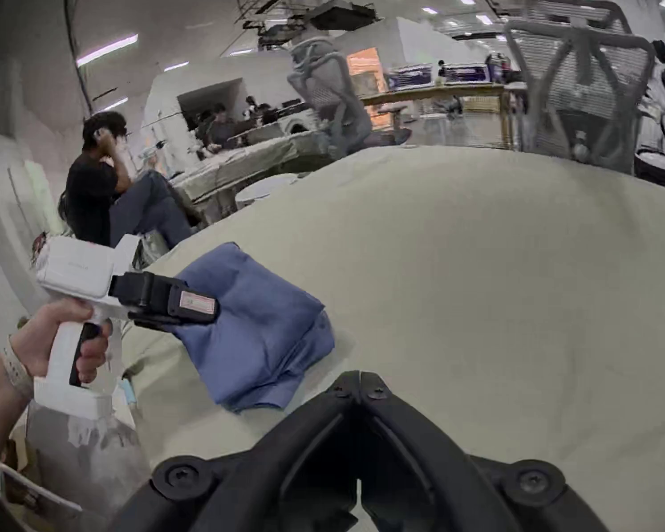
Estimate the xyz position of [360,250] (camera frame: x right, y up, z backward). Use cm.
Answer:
(4.3, 2.3, -38.7)

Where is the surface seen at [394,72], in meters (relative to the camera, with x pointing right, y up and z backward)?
(0.463, 1.594, -1.643)

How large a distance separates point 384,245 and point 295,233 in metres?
0.20

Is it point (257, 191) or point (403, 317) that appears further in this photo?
point (257, 191)

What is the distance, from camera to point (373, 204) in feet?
1.71

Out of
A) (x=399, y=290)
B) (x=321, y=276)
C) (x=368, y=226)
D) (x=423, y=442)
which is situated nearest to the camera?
(x=423, y=442)

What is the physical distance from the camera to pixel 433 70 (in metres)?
1.42

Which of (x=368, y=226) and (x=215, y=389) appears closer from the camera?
(x=215, y=389)

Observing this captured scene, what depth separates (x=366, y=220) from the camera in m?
0.47

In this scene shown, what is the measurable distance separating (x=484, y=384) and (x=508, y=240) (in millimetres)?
236

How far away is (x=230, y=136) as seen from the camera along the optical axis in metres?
3.17

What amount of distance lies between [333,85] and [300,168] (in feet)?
2.50

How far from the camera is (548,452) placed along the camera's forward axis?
10.3 centimetres

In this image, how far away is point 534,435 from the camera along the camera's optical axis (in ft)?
0.39

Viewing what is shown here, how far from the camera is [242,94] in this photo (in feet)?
18.20

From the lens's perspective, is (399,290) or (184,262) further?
(184,262)

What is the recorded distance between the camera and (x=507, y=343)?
0.629ft

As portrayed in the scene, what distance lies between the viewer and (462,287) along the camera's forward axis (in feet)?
0.88

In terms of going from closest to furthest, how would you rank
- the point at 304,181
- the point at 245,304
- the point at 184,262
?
the point at 245,304, the point at 184,262, the point at 304,181

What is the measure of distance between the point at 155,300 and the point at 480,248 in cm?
40.4

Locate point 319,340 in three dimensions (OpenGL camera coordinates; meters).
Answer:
(-0.014, -0.074, -0.246)

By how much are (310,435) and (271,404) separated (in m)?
0.16

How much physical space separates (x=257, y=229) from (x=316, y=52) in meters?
1.21
